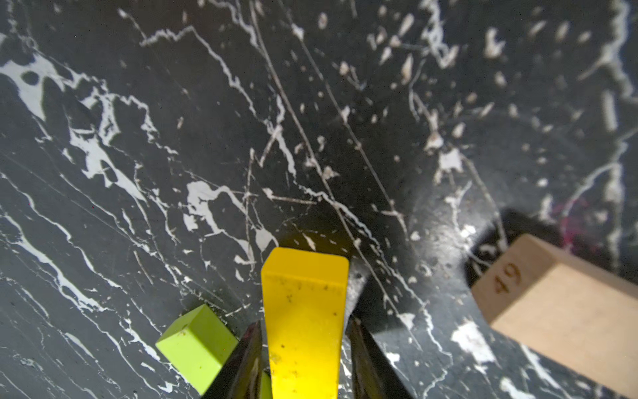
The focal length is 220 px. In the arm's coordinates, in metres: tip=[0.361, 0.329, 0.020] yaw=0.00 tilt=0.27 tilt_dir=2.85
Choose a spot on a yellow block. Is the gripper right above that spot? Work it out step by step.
Yellow block: pixel (304, 279)
Spot straight below the gripper: (311, 329)
Error right in the image ≈ 0.000 m
Error up in the image ≈ 0.033 m
Image right, in the arm's axes = (cos(yaw), sin(yaw)) = (cos(0.00), sin(0.00)) = (1.000, 0.000)
Image up, in the arm's axes = (-sin(yaw), cos(yaw)) = (0.000, 1.000)
Move = error right × image right + error up × image up = 0.000 × (1.000, 0.000) + 0.033 × (0.000, 1.000) = (0.000, 0.033) m
New position = tip + move = (0.361, 0.329) + (0.000, 0.033) = (0.361, 0.362) m
Length of the move = √(0.000² + 0.033²) = 0.033 m
Lined up (within 0.02 m)? 0.033 ≥ 0.02, so no
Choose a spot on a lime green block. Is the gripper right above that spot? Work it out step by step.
Lime green block: pixel (198, 342)
Spot straight below the gripper: (311, 329)
Error right in the image ≈ -0.051 m
Error up in the image ≈ -0.012 m
Image right, in the arm's axes = (cos(yaw), sin(yaw)) = (cos(0.00), sin(0.00)) = (1.000, 0.000)
Image up, in the arm's axes = (-sin(yaw), cos(yaw)) = (0.000, 1.000)
Move = error right × image right + error up × image up = -0.051 × (1.000, 0.000) + (-0.012) × (0.000, 1.000) = (-0.051, -0.012) m
New position = tip + move = (0.361, 0.329) + (-0.051, -0.012) = (0.310, 0.317) m
Length of the move = √((-0.051)² + (-0.012)²) = 0.052 m
Lined up (within 0.02 m)? 0.052 ≥ 0.02, so no
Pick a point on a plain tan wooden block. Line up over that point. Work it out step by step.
Plain tan wooden block: pixel (548, 300)
Spot straight below the gripper: (311, 329)
Error right in the image ≈ 0.066 m
Error up in the image ≈ 0.039 m
Image right, in the arm's axes = (cos(yaw), sin(yaw)) = (cos(0.00), sin(0.00)) = (1.000, 0.000)
Image up, in the arm's axes = (-sin(yaw), cos(yaw)) = (0.000, 1.000)
Move = error right × image right + error up × image up = 0.066 × (1.000, 0.000) + 0.039 × (0.000, 1.000) = (0.066, 0.039) m
New position = tip + move = (0.361, 0.329) + (0.066, 0.039) = (0.427, 0.368) m
Length of the move = √(0.066² + 0.039²) = 0.077 m
Lined up to begin with (within 0.02 m)? 0.077 ≥ 0.02, so no
